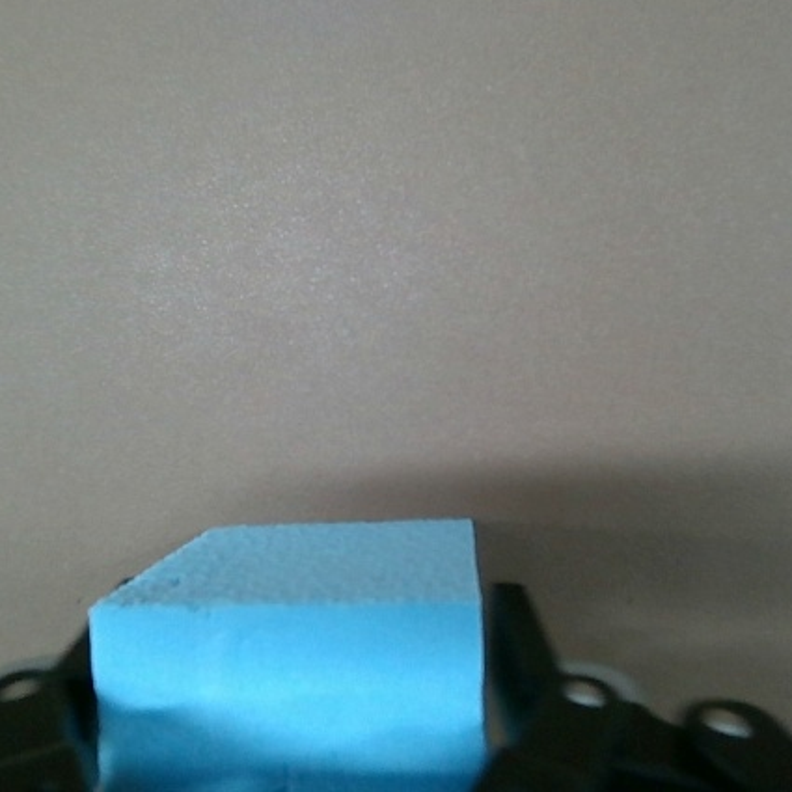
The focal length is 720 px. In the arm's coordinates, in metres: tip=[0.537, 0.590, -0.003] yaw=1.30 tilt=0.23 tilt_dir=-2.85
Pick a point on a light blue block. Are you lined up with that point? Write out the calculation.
Light blue block: at (280, 656)
Going straight down, the gripper lands at: (329, 610)
Error right in the image ≈ 0.004 m
Error up in the image ≈ 0.011 m (measured in the arm's xy plane; from this camera angle, the point appears below the landing spot)
Image right, in the arm's axes = (cos(yaw), sin(yaw)) = (cos(1.30), sin(1.30)) = (0.267, 0.964)
Image up, in the arm's axes = (-sin(yaw), cos(yaw)) = (-0.964, 0.267)
Move = error right × image right + error up × image up = 0.004 × (0.267, 0.964) + 0.011 × (-0.964, 0.267) = (-0.010, 0.007) m
Goal = tip + move = (0.537, 0.590) + (-0.010, 0.007) = (0.527, 0.597) m
Length of the move = √((-0.010)² + 0.007²) = 0.012 m
Lined up (within 0.02 m)? 0.012 < 0.02, so yes
